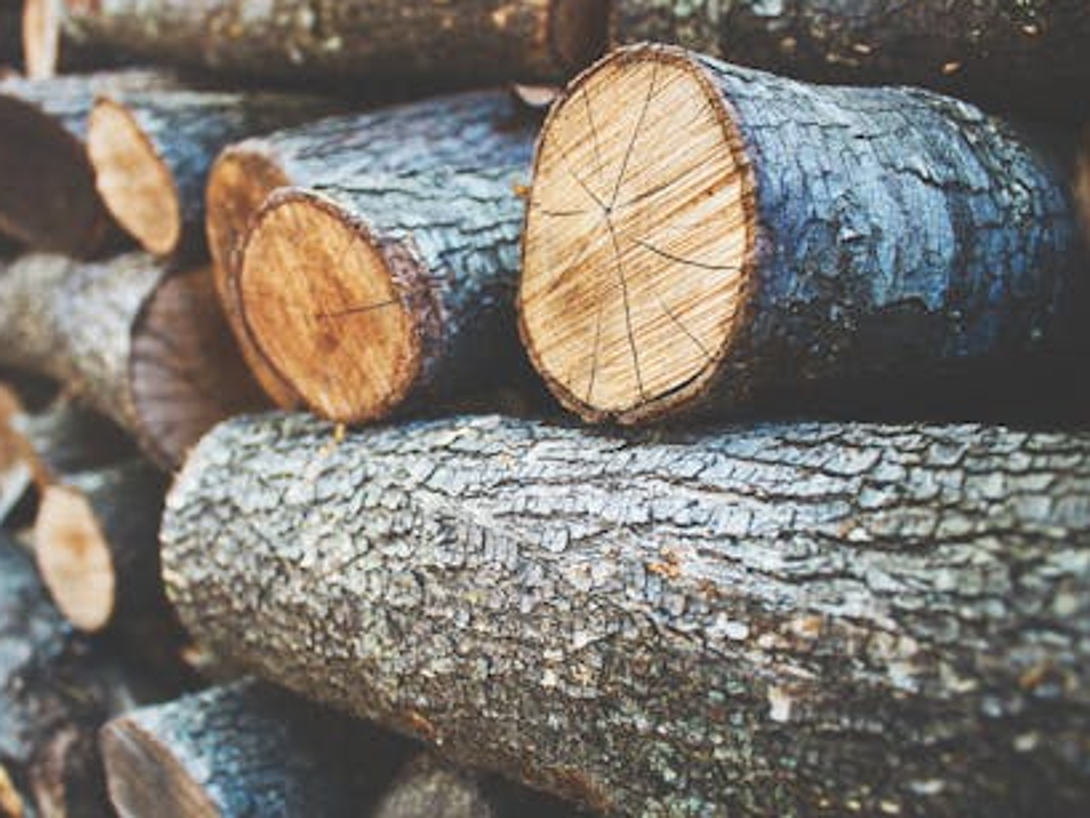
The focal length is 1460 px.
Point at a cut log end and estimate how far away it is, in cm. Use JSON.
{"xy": [635, 238], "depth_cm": 93.8}
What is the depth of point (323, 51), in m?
1.389
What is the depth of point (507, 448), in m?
1.010
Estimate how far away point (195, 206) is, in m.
1.381
